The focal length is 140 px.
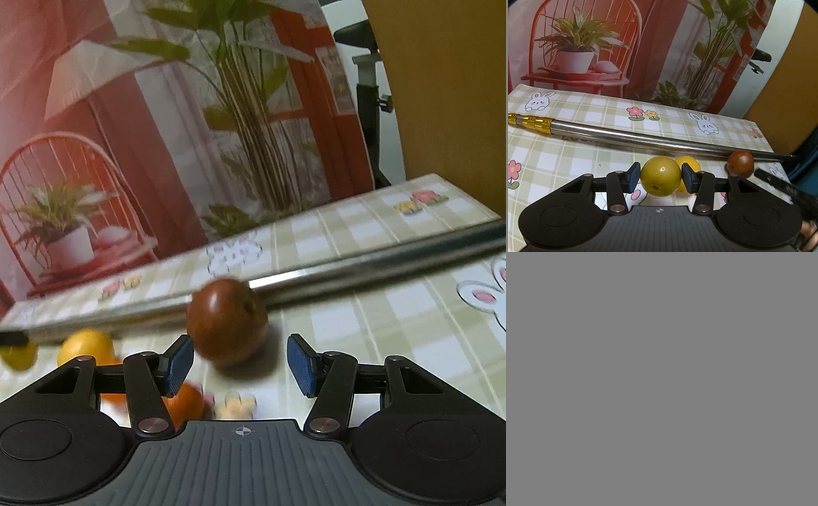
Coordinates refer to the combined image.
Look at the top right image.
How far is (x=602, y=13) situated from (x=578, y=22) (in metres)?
0.082

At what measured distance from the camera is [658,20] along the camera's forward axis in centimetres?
36.8

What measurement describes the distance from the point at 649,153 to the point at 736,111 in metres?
1.074

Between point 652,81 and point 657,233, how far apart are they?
555mm

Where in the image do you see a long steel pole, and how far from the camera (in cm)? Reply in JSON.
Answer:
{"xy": [643, 138], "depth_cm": 25.6}

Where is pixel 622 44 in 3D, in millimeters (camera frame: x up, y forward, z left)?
(288, 409, 127)

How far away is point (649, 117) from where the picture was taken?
345 millimetres

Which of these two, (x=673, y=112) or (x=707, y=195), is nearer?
(x=707, y=195)

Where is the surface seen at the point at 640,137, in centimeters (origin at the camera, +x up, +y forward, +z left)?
(-1.1, 25.6, 3.4)

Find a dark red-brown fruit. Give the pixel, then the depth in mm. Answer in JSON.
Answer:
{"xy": [740, 164], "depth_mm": 258}

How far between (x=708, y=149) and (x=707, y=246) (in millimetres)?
267

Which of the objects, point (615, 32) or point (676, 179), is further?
point (615, 32)

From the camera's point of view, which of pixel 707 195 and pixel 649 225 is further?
pixel 707 195

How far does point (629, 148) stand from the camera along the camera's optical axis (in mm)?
264

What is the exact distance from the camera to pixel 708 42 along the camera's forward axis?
1.481ft

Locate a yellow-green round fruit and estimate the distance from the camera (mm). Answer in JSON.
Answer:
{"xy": [660, 175], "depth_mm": 132}

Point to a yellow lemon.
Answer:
(690,163)

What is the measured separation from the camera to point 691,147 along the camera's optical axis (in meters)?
0.279

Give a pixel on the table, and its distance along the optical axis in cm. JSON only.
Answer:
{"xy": [566, 165], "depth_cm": 19.6}

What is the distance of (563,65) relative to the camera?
39.2 cm

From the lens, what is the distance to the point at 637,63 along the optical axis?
0.477 meters

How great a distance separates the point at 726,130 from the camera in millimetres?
416
